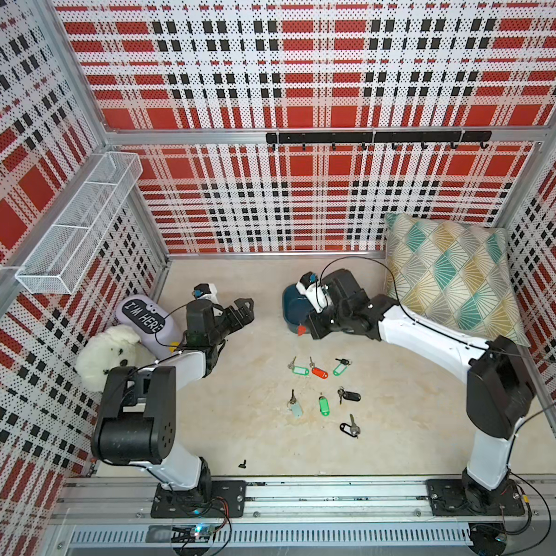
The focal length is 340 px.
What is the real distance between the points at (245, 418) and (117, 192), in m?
0.631
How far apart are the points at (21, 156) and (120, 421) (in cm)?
57.6
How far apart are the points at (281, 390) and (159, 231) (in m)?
0.719
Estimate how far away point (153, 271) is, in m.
1.242
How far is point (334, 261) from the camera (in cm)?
78.9
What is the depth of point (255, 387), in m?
0.922
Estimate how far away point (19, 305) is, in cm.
66.0
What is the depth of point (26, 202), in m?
0.680
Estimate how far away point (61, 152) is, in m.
0.777
